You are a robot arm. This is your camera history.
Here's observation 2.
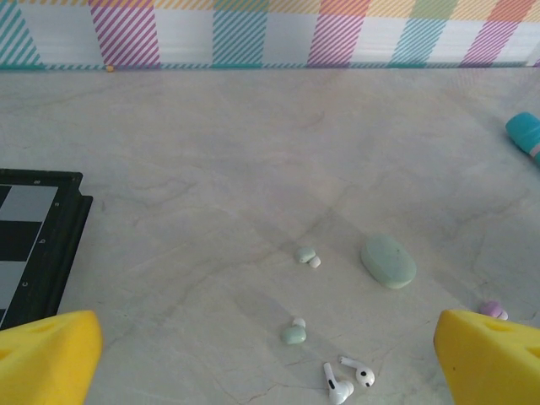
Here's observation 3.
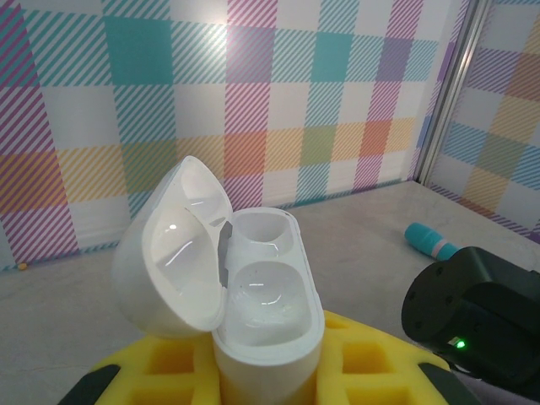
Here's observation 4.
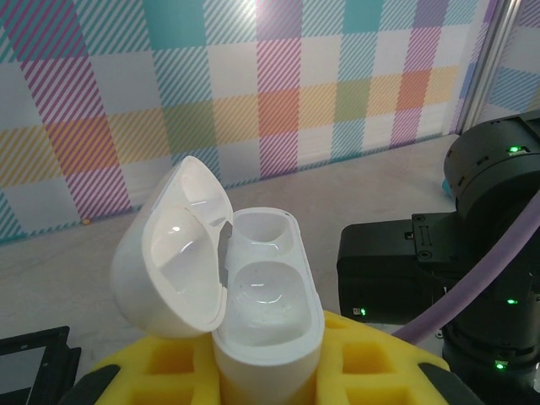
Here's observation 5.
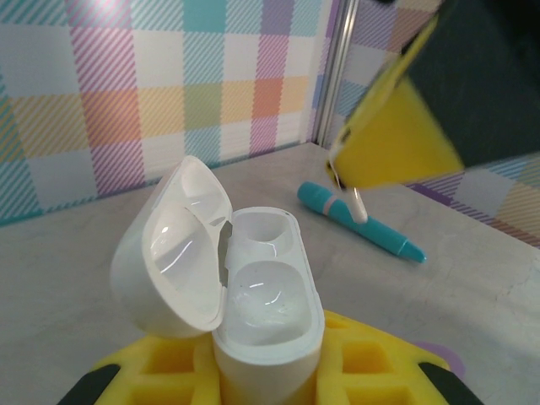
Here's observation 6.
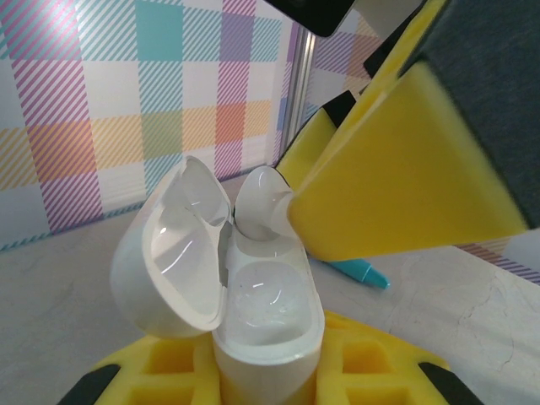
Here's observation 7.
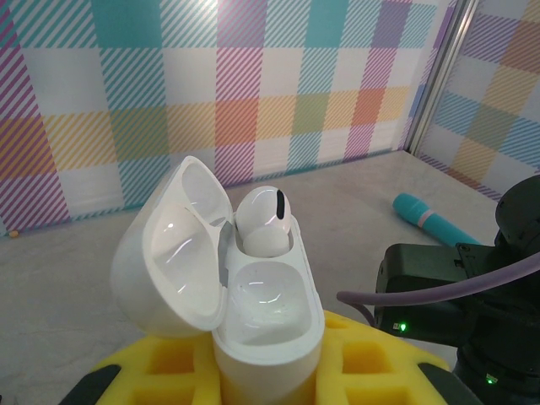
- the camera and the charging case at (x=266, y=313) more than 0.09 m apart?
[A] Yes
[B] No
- B
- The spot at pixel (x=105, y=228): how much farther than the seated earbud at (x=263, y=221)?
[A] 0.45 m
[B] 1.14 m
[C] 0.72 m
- A
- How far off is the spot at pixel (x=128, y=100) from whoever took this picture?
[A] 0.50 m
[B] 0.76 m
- A
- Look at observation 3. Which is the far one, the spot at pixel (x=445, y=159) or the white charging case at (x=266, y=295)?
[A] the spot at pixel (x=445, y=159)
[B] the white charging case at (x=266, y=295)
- A
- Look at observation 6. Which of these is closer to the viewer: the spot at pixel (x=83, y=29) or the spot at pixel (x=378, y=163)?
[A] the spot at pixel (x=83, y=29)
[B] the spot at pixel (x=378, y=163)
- B
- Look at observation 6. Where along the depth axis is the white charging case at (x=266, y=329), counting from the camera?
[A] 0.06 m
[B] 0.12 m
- A
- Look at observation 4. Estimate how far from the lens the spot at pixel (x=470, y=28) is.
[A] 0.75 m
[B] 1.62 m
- A
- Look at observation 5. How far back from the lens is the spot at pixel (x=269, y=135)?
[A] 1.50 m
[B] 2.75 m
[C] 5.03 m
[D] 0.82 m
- D
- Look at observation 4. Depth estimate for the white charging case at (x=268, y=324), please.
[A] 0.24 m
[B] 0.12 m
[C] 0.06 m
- C
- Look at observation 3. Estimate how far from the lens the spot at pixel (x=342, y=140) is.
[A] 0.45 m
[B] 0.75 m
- B
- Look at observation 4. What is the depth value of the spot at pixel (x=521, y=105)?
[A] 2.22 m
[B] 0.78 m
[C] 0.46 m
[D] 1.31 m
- B
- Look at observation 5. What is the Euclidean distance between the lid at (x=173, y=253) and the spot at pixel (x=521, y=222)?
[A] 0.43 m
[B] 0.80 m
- B
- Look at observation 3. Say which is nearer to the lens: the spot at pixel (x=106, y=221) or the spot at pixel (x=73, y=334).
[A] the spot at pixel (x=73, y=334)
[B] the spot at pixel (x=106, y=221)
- A
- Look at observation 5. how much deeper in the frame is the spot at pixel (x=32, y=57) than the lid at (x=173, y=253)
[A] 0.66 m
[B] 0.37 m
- B
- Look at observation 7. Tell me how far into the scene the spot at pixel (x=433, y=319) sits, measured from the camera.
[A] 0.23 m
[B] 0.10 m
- A
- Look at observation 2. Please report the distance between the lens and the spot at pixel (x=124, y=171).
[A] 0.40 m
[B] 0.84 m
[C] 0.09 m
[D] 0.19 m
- A
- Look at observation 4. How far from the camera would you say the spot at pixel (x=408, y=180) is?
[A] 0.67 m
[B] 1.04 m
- A
